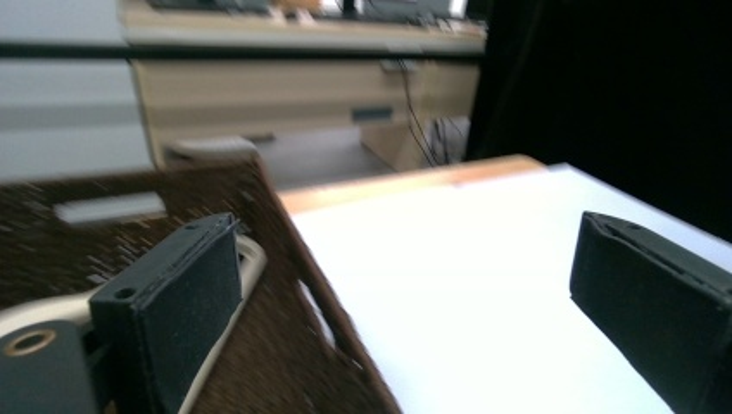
3D dist the surface at [432, 43] to the surface at [694, 61] = 853 millimetres
3D dist the surface at [682, 119] to the surface at [403, 106] = 1039 millimetres
3D dist the surface at [498, 368] to the surface at [311, 76] = 1365 millimetres
the surface at [182, 294] distance from viewpoint = 68 millimetres
depth order the surface at [403, 106] vs the surface at [498, 368] - farther = the surface at [403, 106]
measured depth of the surface at [311, 76] = 1478 millimetres
